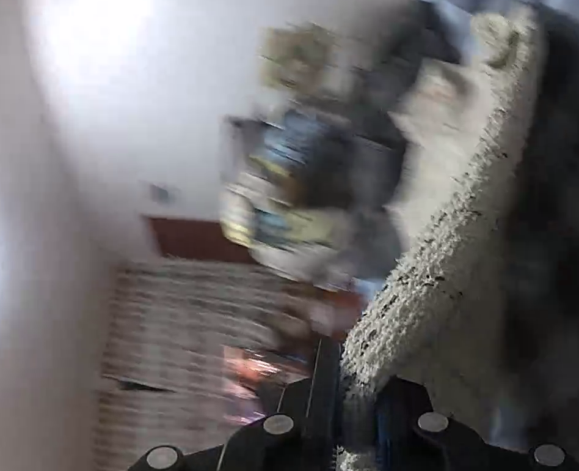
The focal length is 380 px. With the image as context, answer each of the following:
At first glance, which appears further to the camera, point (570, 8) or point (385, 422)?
point (570, 8)

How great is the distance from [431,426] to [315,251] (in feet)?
5.631

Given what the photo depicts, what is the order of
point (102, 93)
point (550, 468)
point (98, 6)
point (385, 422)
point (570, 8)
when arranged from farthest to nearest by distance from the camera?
point (102, 93), point (98, 6), point (570, 8), point (385, 422), point (550, 468)

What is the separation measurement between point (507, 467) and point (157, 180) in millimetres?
3038

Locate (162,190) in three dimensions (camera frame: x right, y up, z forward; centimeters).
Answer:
(-104.8, 36.9, 293.8)

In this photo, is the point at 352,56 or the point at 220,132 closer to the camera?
the point at 352,56

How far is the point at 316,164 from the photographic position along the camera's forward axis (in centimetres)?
189.0

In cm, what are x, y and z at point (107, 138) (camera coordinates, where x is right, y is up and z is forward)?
(-138.0, 72.3, 251.7)

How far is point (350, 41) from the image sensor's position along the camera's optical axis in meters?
1.647

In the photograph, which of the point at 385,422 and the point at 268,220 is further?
the point at 268,220

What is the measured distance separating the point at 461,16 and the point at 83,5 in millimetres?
2144

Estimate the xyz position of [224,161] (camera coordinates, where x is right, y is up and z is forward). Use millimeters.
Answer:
(-478, 529, 2658)

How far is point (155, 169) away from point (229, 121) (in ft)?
2.676

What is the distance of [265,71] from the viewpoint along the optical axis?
69.47 inches

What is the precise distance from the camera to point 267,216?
1709 mm

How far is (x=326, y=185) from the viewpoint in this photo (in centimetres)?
190.2

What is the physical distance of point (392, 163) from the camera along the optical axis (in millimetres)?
680

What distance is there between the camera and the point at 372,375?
0.305 feet

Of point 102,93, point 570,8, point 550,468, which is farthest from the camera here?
point 102,93

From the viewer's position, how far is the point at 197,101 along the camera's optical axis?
7.391ft

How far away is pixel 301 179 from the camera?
1.737 m

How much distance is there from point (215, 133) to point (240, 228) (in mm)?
1024

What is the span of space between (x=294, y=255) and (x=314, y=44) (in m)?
1.038
